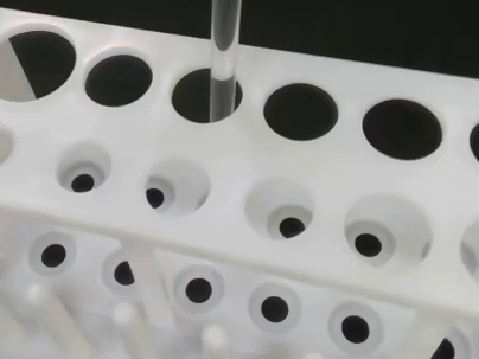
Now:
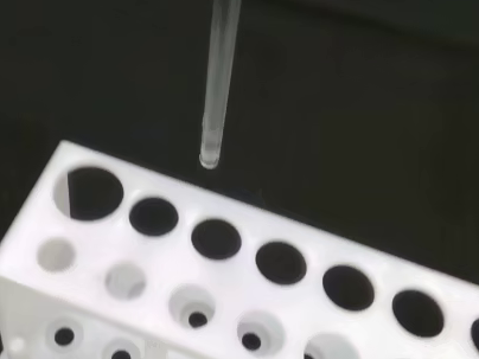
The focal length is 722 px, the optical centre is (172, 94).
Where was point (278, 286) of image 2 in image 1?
[298, 143]
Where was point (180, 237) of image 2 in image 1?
[156, 101]
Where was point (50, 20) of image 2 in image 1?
out of view
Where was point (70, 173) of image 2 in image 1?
[8, 44]
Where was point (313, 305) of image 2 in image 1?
[352, 160]
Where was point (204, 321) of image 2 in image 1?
[199, 205]
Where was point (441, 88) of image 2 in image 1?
out of view
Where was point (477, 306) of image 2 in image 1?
out of view
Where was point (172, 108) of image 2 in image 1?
out of view
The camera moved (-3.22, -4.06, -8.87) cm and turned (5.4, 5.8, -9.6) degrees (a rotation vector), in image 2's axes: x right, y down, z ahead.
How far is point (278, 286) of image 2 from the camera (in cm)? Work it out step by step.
Match in image 1: (298, 143)
Lens distortion: small
Without the rotation = (298, 143) rotated by (-5.4, -5.8, 9.6) degrees = (210, 225)
Disparity in x = 210 − 278 = -68 px
Pixels from centre = 210 − 172 = 38 px
Depth = (focal length × move right − pixels from centre × move ahead) ÷ disparity = (722 × (-3.22) − 38 × (-8.87)) ÷ (-68) = (-2324.84 − (-337.06)) ÷ (-68) = -1987.78 ÷ (-68) = 29.2 cm
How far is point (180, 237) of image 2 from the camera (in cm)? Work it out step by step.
Match in image 1: (156, 101)
Lens distortion: small
Without the rotation = (156, 101) rotated by (-5.4, -5.8, 9.6) degrees = (76, 160)
Disparity in x = 76 − 180 = -104 px
Pixels from centre = 76 − 172 = -96 px
Depth = (focal length × move right − pixels from centre × move ahead) ÷ disparity = (722 × (-3.22) − (-96) × (-8.87)) ÷ (-104) = (-2324.84 − 851.52) ÷ (-104) = -3176.36 ÷ (-104) = 30.5 cm
